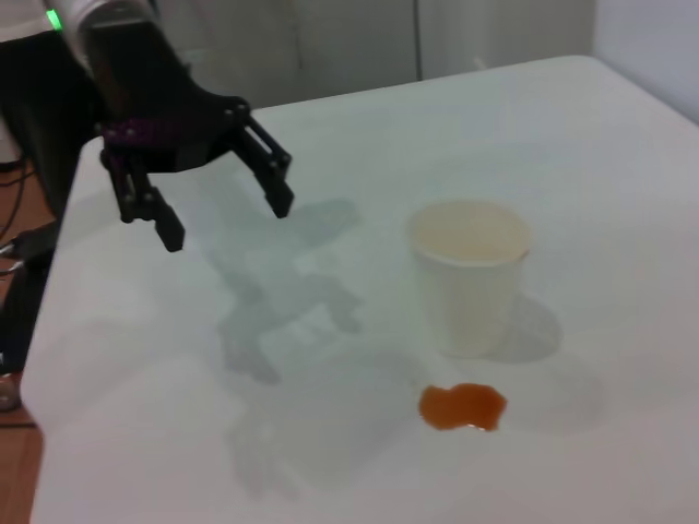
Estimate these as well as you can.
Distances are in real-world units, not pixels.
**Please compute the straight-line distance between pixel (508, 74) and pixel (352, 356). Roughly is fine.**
0.50 meters

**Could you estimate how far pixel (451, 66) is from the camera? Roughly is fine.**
1.78 meters

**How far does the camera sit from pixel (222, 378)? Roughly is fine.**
0.42 meters

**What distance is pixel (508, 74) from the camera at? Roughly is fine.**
0.79 meters

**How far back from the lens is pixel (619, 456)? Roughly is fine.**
0.36 meters

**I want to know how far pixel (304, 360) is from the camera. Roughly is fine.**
0.43 meters

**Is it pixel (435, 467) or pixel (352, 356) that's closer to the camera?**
pixel (435, 467)

